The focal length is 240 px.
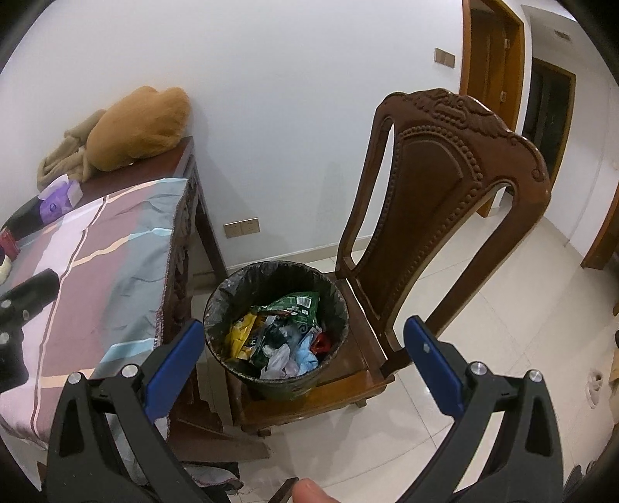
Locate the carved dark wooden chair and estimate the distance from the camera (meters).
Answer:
[437,201], 0.372 meters

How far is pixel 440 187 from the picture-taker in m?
0.359

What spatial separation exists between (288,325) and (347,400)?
292 millimetres

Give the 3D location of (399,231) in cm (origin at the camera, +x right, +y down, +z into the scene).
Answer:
(19.9, -4.2, 48.1)

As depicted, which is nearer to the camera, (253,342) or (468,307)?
(253,342)

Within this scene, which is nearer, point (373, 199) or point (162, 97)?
point (162, 97)

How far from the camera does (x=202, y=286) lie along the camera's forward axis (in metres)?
1.250

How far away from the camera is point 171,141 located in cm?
62.3

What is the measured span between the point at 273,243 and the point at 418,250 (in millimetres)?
943

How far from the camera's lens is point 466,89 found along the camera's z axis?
0.909 metres

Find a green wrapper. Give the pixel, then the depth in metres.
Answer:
[295,307], 0.432 metres

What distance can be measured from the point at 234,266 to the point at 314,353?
3.240 ft

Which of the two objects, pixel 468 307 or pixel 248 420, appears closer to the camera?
pixel 248 420

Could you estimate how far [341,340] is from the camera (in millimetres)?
353

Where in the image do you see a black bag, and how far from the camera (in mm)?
(276, 329), 419 mm

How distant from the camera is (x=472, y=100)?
0.828ft

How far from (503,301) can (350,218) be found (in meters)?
1.331

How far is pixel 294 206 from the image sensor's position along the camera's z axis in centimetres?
116.6

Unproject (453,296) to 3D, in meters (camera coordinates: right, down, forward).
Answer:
(0.243, 0.075, 0.332)

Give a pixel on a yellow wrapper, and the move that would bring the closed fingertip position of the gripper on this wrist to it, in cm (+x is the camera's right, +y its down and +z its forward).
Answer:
(242,335), offset (-12.8, 13.0, 31.0)

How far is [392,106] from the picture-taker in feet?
1.420
